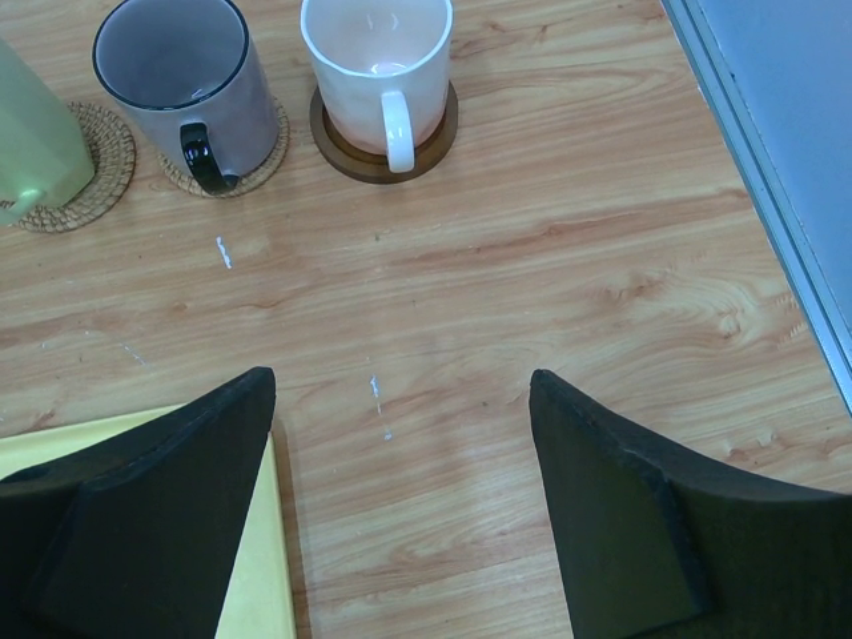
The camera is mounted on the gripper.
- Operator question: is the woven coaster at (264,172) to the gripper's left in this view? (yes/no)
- yes
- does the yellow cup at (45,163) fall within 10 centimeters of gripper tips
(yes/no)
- no
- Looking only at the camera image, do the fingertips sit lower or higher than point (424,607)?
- higher
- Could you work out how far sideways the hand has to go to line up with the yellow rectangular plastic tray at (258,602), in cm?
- 8.8 centimeters left
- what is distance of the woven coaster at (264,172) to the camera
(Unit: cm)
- approximately 37.0 centimeters
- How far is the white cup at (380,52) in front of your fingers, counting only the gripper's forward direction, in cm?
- approximately 27.2 centimeters
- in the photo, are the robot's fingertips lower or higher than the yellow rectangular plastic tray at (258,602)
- higher
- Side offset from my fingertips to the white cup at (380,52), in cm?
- 2.2 centimeters left
